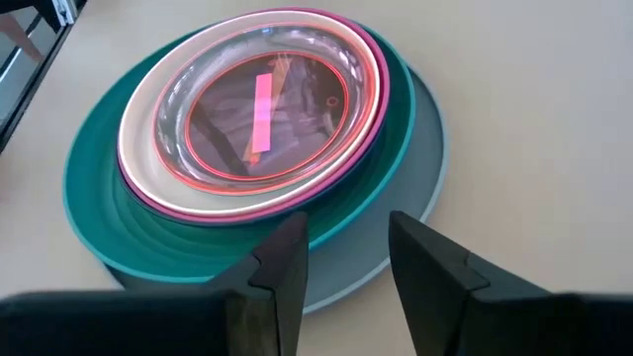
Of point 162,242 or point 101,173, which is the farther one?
point 101,173

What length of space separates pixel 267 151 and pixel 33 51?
43.7cm

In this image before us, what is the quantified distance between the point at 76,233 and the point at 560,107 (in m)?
0.328

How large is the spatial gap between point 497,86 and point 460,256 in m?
0.227

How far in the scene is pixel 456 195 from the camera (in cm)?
20.2

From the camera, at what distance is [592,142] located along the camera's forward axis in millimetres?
207

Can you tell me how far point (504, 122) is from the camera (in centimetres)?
22.9

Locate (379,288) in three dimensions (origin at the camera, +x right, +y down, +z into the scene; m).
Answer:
(0.035, 0.062, 0.178)

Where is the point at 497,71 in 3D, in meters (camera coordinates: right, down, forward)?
(0.148, -0.086, 0.259)

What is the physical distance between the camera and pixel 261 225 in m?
0.173

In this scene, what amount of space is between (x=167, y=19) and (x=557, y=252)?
0.474 metres

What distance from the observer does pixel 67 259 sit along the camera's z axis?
0.730 feet

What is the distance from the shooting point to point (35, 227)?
24.5cm

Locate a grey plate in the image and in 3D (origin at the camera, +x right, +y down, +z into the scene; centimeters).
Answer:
(364,239), at (2.8, 3.7, 18.8)

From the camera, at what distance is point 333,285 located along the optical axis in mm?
173

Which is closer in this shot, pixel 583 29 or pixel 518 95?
pixel 518 95

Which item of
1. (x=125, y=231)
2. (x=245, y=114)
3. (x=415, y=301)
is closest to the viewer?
(x=415, y=301)

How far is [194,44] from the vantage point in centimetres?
25.9
